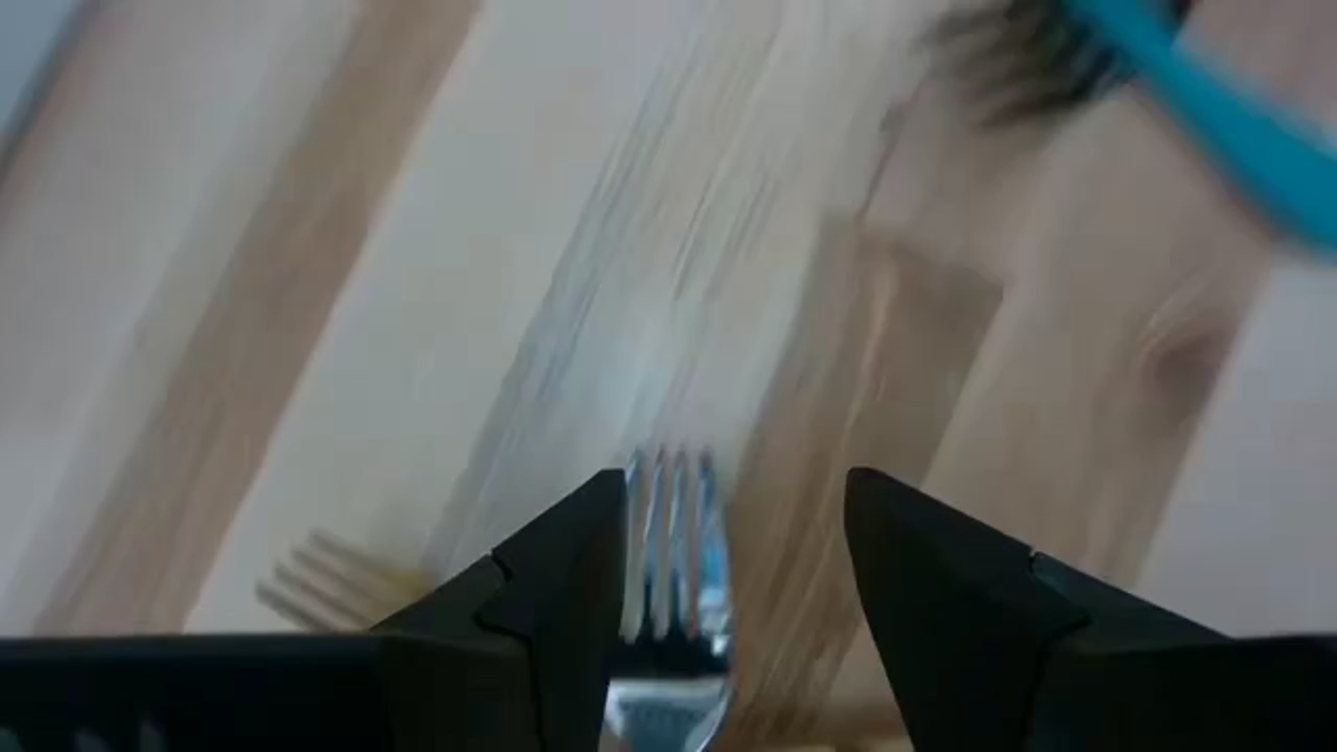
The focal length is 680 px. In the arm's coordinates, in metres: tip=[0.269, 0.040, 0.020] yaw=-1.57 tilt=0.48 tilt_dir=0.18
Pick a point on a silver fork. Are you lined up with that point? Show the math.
Silver fork: at (673, 608)
Going straight down, the gripper lands at: (739, 493)
Error right in the picture ≈ -0.013 m
Error up in the picture ≈ -0.022 m
Picture right, in the arm's axes = (cos(yaw), sin(yaw)) = (cos(-1.57), sin(-1.57)) = (0.001, -1.000)
Picture up, in the arm's axes = (-sin(yaw), cos(yaw)) = (1.000, 0.001)
Move = error right · picture right + error up · picture up = -0.013 · (0.001, -1.000) + (-0.022) · (1.000, 0.001) = (-0.022, 0.013) m
Goal = tip + move = (0.269, 0.040) + (-0.022, 0.013) = (0.247, 0.053) m
Length of the move = √((-0.022)² + 0.013²) = 0.026 m
Lined up (within 0.02 m)? 0.026 ≥ 0.02, so no
